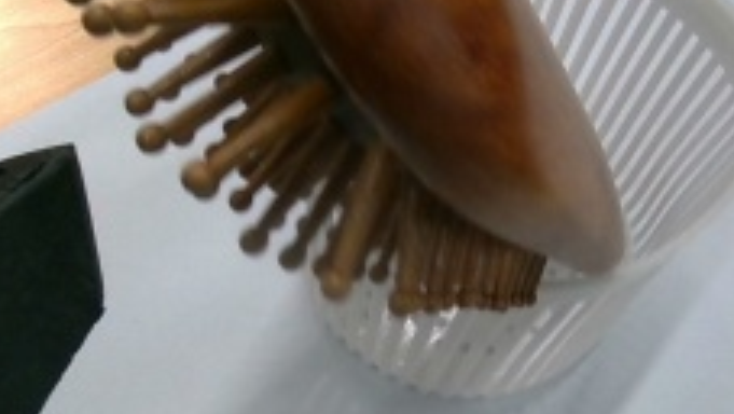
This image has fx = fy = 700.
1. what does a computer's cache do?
It keeps recently or often used data close at hand so it can be fetched faster.
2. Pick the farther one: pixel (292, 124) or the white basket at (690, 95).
white basket at (690, 95)
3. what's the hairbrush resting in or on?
A translucent white ribbed container.
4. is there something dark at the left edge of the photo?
Yes, there's a dark, angular object at the left edge.
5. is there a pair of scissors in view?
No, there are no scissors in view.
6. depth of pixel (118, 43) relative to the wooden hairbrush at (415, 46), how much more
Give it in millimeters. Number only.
268
